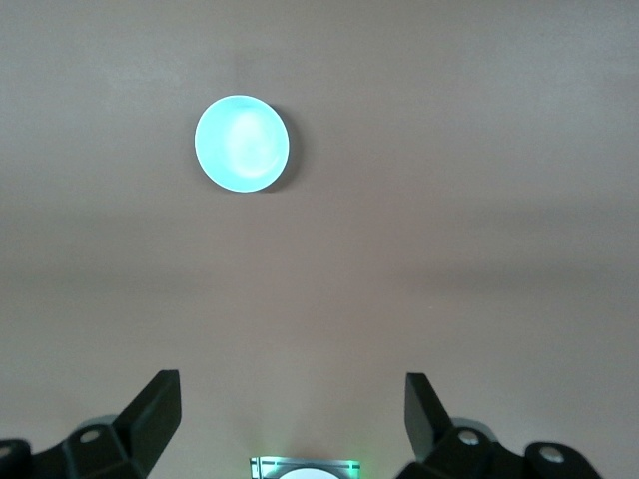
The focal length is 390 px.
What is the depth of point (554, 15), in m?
0.462
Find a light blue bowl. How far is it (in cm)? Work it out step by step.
Pixel: (241, 132)
Endpoints: (242, 96), (242, 192)
Apparent size = 192 − 96 = 96 px
Real size ≈ 12.2 cm
Distance = focal length × real size ÷ apparent size = 390 × 12.2 ÷ 96 = 49.6 cm
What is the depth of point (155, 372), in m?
0.645
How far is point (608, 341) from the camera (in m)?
0.581
